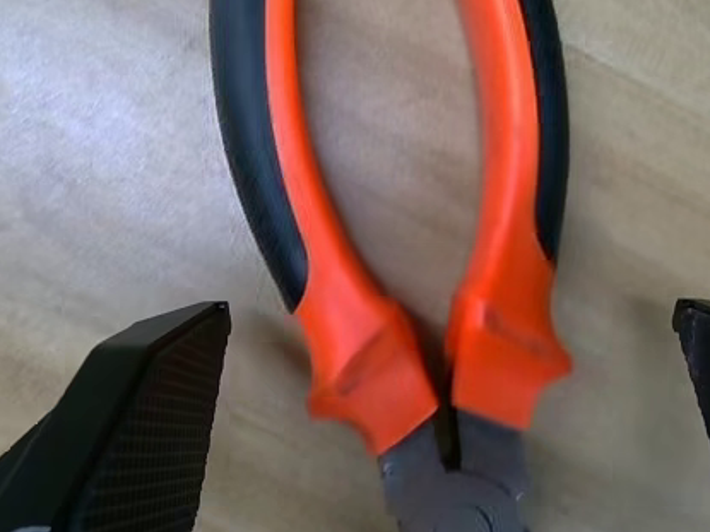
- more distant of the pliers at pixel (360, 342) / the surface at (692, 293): surface at (692, 293)
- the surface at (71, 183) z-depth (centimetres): 11.7
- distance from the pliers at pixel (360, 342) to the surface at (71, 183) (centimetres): 5.9
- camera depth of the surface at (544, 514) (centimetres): 12.2
